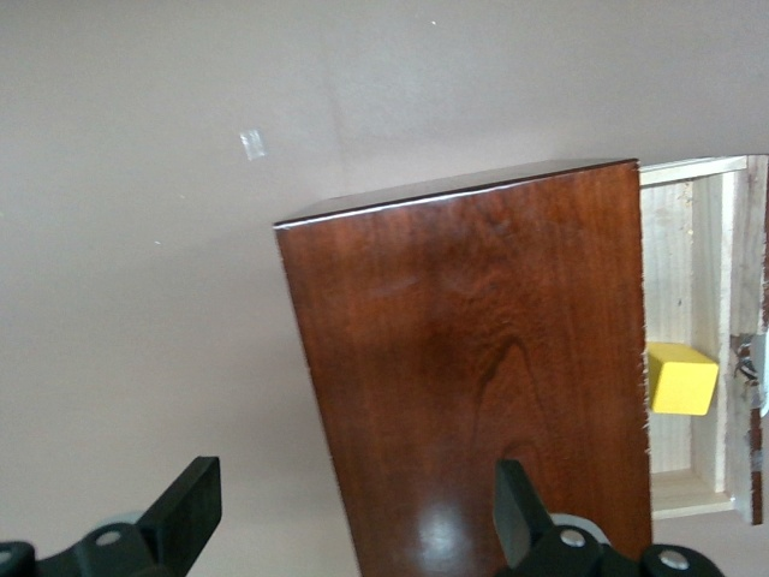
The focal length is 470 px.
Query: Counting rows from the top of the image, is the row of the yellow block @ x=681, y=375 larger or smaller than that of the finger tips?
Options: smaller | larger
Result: smaller
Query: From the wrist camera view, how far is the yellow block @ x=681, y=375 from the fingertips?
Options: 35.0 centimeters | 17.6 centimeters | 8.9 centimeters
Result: 35.0 centimeters
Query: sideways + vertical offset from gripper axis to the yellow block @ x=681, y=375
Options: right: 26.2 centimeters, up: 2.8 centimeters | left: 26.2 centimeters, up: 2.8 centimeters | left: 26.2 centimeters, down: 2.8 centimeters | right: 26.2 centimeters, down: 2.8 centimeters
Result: right: 26.2 centimeters, down: 2.8 centimeters
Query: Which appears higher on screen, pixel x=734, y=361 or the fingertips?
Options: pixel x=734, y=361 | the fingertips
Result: pixel x=734, y=361
